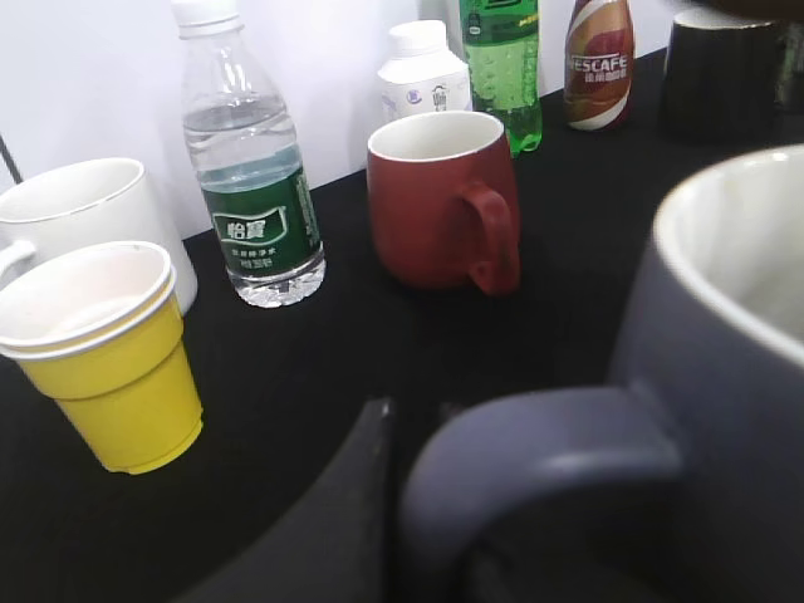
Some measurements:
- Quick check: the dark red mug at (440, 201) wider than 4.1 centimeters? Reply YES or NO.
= YES
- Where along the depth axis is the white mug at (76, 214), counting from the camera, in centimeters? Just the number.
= 31.3
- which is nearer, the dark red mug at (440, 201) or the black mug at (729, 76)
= dark red mug
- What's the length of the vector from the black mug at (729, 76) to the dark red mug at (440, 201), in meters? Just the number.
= 0.270
